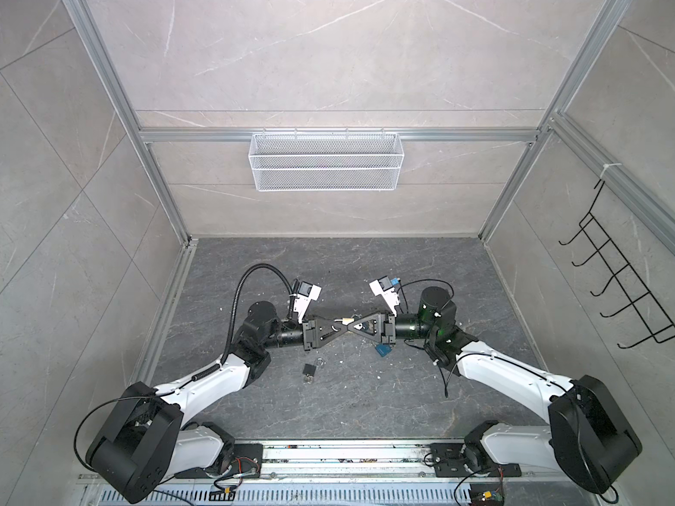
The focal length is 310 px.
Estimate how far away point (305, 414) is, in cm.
82.1
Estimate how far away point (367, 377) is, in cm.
87.7
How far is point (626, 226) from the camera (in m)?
0.704
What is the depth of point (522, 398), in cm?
49.9
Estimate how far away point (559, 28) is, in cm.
75.5
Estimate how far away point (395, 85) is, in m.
0.841
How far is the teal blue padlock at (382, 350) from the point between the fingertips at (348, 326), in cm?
25.6
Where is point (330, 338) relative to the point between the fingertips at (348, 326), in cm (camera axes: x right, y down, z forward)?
-4.1, 2.3, -2.0
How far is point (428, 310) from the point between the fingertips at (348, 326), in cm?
18.3
